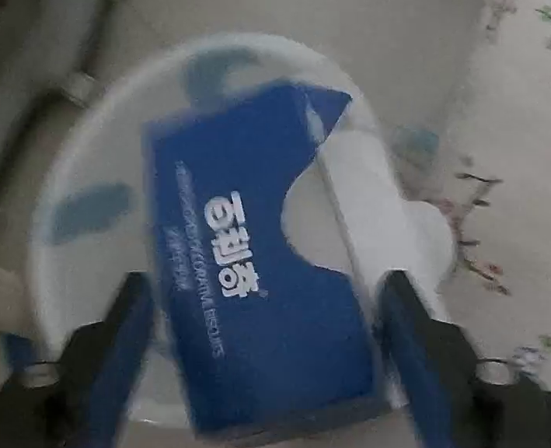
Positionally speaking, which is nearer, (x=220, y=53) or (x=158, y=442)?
(x=220, y=53)

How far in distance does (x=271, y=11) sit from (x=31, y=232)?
0.549 m

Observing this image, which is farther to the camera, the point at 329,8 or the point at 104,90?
the point at 104,90

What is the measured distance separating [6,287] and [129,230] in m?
0.348

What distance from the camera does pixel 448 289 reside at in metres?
0.135

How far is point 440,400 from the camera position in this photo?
0.073 m

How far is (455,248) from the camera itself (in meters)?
0.138

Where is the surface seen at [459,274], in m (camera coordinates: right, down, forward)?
(0.054, 0.016, 0.135)

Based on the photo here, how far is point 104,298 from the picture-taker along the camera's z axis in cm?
25.9

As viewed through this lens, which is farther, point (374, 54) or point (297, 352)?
point (374, 54)

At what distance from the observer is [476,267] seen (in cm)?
13.4

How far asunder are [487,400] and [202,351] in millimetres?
67

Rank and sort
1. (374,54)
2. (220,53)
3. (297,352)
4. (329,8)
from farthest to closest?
1. (329,8)
2. (374,54)
3. (220,53)
4. (297,352)

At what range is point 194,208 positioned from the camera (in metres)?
0.122

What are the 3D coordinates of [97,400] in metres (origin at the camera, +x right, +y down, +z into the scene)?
(-0.030, 0.031, 0.075)

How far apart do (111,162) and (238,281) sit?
18.3 cm

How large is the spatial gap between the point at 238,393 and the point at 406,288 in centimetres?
4.5

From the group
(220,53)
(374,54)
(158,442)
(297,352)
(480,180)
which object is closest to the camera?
(297,352)

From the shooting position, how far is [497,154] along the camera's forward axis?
0.142m

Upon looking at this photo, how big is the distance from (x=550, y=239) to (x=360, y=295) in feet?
0.210

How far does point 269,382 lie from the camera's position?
0.351 ft

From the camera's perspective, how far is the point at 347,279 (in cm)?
10.9

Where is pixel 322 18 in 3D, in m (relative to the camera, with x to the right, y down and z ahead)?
(0.069, -0.292, 0.640)
